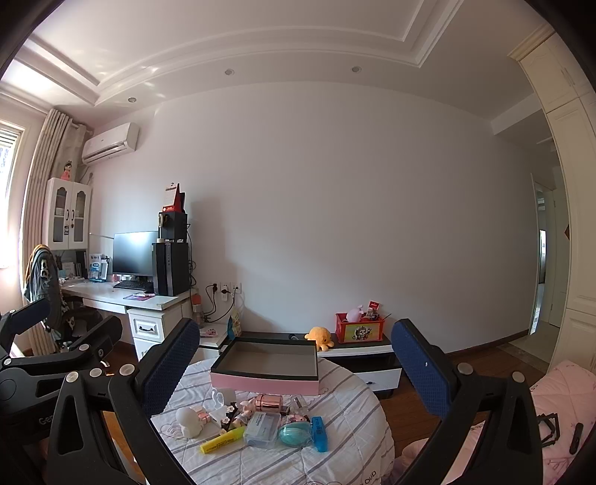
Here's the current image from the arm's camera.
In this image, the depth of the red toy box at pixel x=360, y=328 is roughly 4.9 ft.
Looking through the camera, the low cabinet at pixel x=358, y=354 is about 4.4 ft away.
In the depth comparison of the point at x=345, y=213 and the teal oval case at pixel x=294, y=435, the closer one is the teal oval case at pixel x=294, y=435.
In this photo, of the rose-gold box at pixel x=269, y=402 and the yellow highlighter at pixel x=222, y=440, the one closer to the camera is the yellow highlighter.
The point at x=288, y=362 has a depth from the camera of 2.2 ft.
